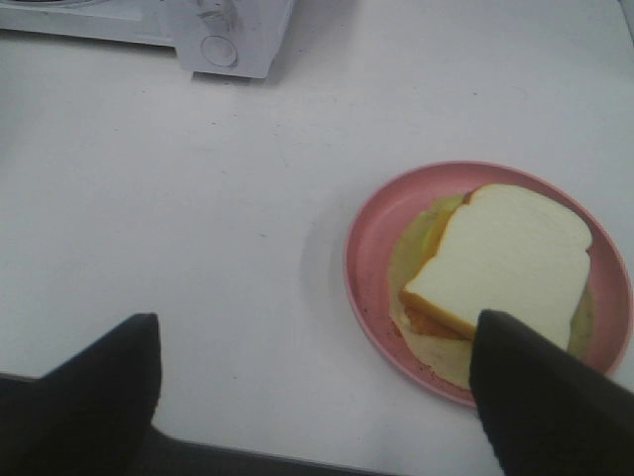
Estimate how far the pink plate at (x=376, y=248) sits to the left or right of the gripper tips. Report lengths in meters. right 0.055 meters
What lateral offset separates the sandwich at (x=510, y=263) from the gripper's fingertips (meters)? right 0.141 meters
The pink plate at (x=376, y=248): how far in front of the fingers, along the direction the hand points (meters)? 0.270 meters
